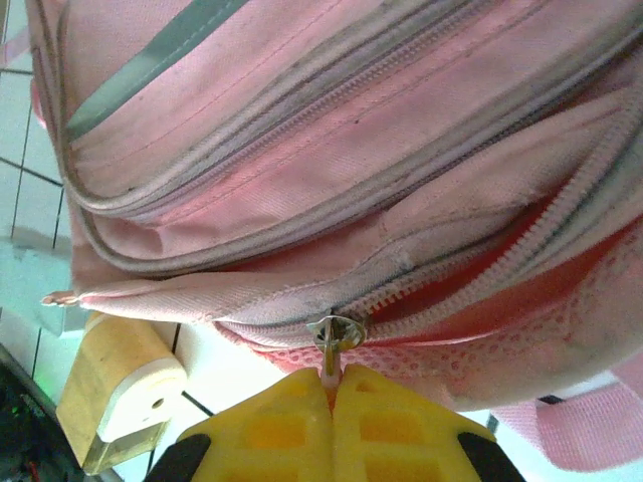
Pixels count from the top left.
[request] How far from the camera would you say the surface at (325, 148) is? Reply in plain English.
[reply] Its depth is about 139mm.
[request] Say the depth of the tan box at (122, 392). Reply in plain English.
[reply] It's 232mm away.
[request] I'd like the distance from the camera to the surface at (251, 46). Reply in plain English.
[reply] The depth is 150mm.
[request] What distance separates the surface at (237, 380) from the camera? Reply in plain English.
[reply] About 241mm.
